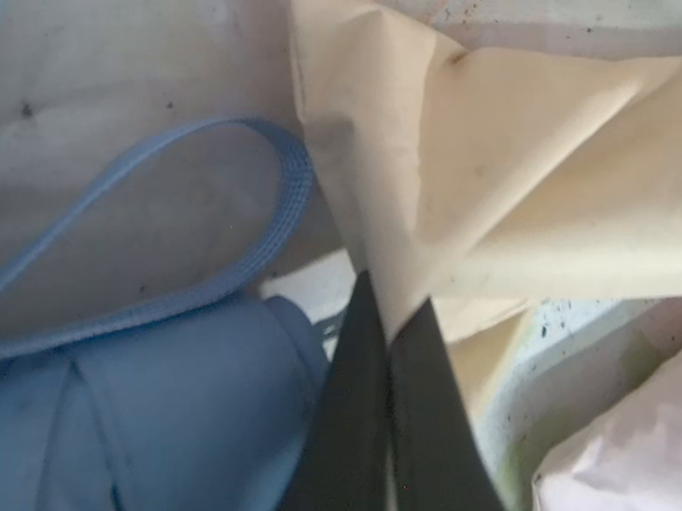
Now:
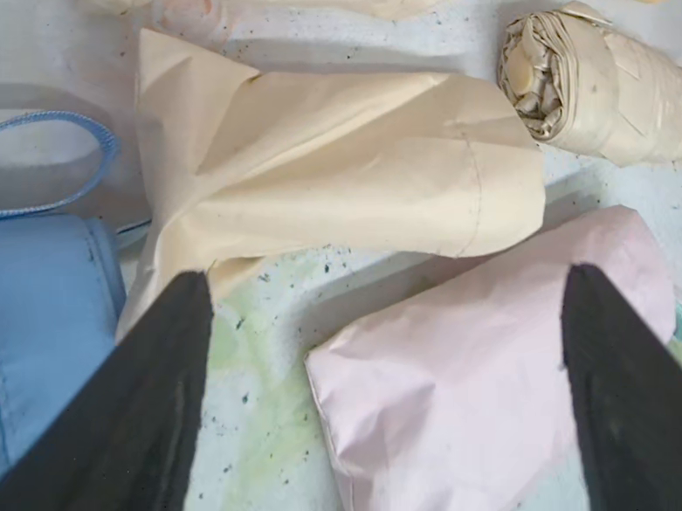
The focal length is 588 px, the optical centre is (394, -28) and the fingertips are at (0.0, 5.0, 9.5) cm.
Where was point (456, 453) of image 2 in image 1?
out of view
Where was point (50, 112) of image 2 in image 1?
[218, 117]
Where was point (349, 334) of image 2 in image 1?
[595, 450]
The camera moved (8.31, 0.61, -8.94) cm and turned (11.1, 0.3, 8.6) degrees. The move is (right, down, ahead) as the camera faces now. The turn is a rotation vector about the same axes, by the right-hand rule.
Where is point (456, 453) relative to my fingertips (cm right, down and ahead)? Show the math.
Same point in image 1: out of view, so can't triangulate
Estimated depth ~ 20.3 cm
Right of the camera ~ 2.2 cm
Down from the camera ~ 15.6 cm
Offset = (right, down, depth) - fingertips = (2.2, 15.6, 20.3) - (0.0, 5.0, 9.5) = (2.2, 10.6, 10.8) cm
Would the fingertips close on that exact spot? no
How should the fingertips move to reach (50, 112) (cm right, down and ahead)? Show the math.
Same point in image 1: (218, 117)
Lens distortion: small
Corrected for the turn = (218, 117) rotated by (-11.1, -0.3, -8.6) degrees = (236, 273)
Disparity in x = 236 - 50 = 186 px
Pixels from centre = 236 - 394 = -158 px
Depth = (focal length * move right - pixels from centre * move ahead) / disparity = (588 * 8.31 - (-158) * (-8.94)) / 186 = (4886.28 - 1412.52) / 186 = 3473.76 / 186 = 18.7 cm
Right of the camera ~ -10.9 cm
Down from the camera ~ 4.2 cm
Offset = (right, down, depth) - fingertips = (-10.9, 4.2, 18.7) - (0.0, 5.0, 9.5) = (-10.9, -0.8, 9.2) cm
Would the fingertips close on that exact spot? no
